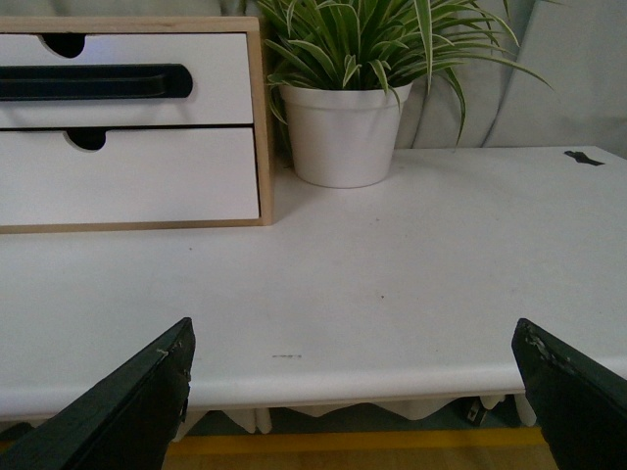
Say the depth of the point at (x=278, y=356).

approximately 282 millimeters

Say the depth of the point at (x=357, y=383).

approximately 265 millimeters

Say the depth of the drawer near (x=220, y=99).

approximately 365 millimeters

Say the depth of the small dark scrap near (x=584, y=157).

approximately 636 millimeters

